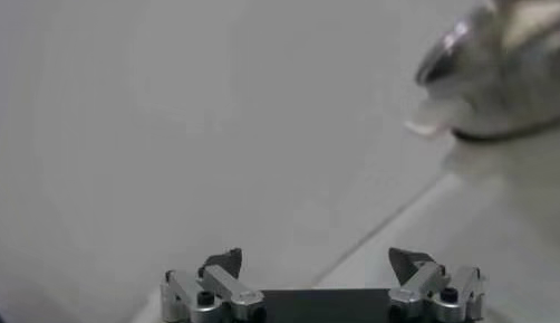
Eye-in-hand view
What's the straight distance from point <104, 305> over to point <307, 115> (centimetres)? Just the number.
55.5
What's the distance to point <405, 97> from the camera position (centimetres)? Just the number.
65.4
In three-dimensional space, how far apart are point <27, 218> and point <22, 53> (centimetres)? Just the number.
30.8
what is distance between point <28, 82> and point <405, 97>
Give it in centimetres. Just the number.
67.8
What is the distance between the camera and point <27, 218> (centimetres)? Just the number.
72.2
